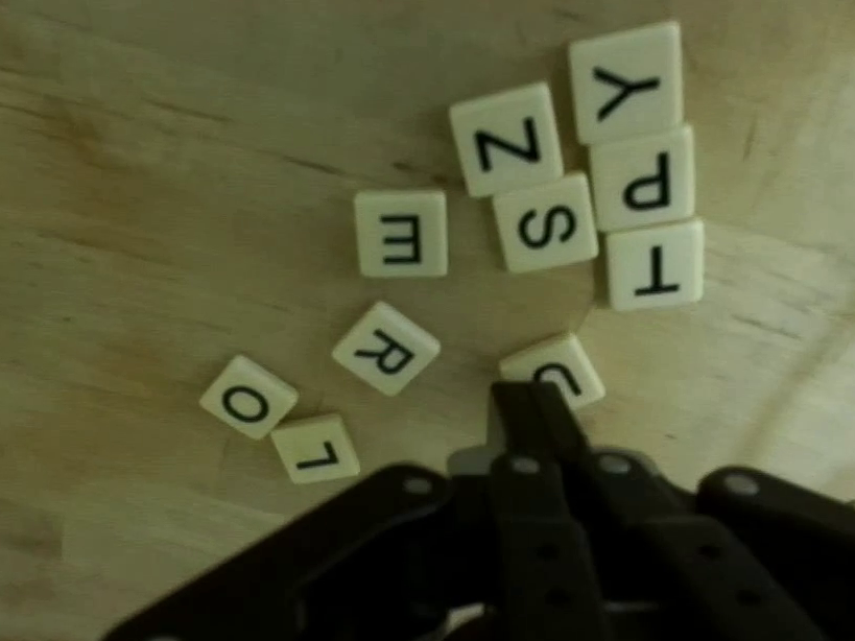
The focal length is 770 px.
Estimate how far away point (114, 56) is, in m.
0.149
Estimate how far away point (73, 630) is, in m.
0.258
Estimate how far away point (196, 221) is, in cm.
16.7
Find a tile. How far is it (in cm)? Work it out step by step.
Location: (504, 126)
Opposite edges: (458, 153), (557, 128)
Apparent size = √((557 - 458)² + (153 - 128)²) = 102 px
Real size ≈ 1.9 cm
Depth = focal length × real size / apparent size = 770 × 1.9 / 102 = 14.3 cm
